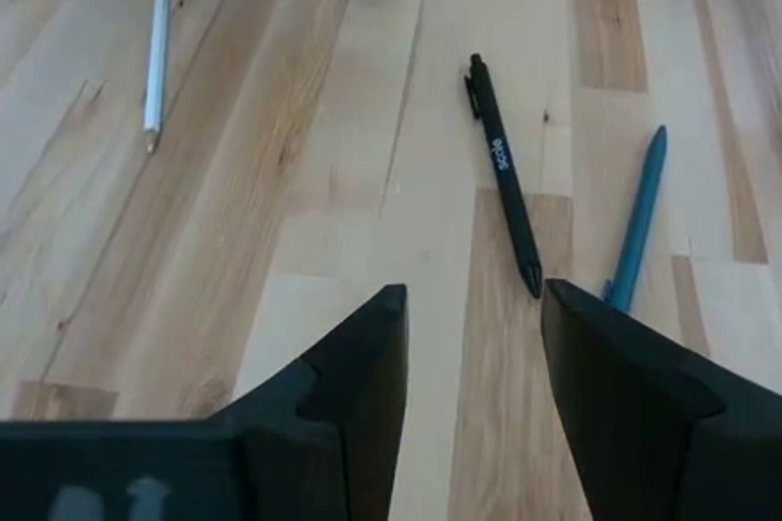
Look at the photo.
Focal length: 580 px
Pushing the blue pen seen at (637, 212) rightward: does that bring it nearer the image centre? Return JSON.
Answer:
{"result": "no"}
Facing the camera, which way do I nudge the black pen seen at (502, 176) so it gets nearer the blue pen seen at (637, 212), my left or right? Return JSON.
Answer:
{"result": "left"}
